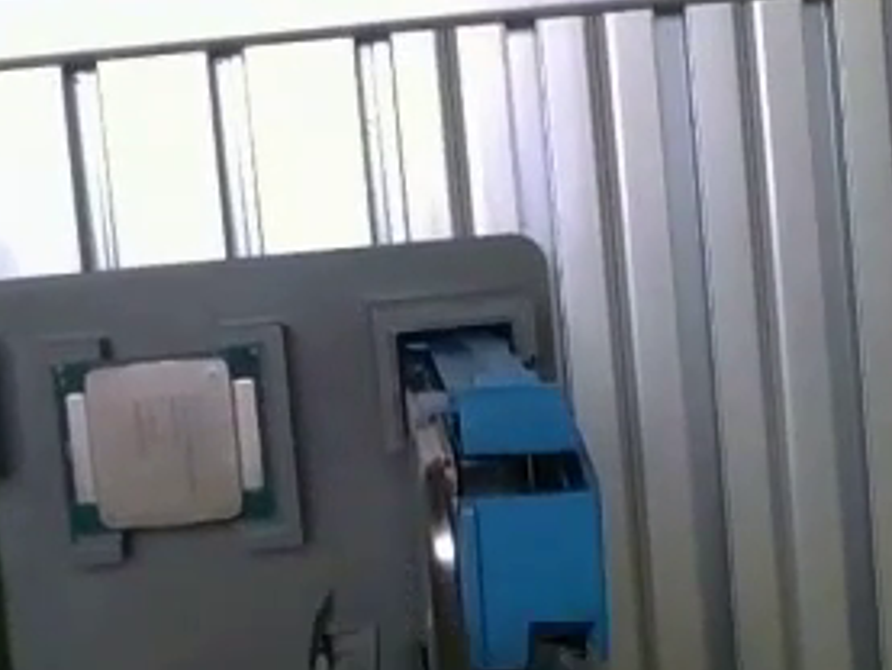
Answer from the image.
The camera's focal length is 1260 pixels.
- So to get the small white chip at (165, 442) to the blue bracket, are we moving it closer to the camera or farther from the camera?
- Closer.
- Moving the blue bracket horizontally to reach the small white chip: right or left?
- Left.
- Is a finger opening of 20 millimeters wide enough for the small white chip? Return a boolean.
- False
